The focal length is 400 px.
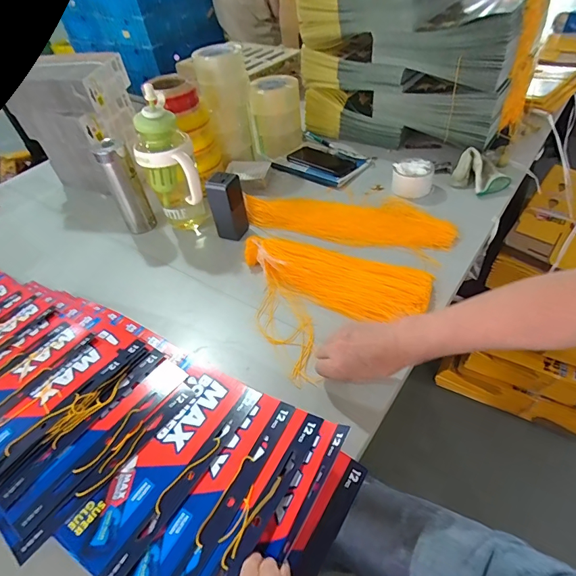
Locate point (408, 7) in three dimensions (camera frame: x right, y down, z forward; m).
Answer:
(0.244, -0.568, 0.804)

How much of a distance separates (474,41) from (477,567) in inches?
33.68

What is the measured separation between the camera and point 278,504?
0.379 metres

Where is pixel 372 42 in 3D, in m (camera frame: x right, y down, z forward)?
(0.184, -0.537, 0.868)

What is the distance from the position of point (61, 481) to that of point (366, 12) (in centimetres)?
96.1

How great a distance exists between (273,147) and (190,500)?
85.4 centimetres

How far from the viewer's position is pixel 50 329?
59.8 cm

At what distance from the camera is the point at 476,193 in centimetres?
81.7

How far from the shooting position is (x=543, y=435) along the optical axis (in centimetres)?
118.1

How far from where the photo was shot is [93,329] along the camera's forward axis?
57.1 cm

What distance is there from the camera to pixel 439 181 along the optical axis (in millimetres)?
853

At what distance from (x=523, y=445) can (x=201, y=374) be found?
111.6cm

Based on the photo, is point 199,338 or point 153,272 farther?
point 153,272

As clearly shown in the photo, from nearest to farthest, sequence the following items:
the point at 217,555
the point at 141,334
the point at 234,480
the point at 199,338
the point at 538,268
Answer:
the point at 217,555
the point at 234,480
the point at 141,334
the point at 199,338
the point at 538,268

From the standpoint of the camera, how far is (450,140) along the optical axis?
2.976 feet

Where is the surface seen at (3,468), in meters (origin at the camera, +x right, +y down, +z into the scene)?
(-0.311, 0.197, 0.434)

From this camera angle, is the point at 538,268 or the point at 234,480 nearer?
the point at 234,480

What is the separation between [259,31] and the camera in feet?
5.849

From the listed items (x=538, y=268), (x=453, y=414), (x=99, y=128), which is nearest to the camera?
(x=99, y=128)

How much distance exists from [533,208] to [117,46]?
1849 mm

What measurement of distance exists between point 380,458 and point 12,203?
1.245m

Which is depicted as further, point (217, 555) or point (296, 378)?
point (296, 378)

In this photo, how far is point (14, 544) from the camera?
392 mm
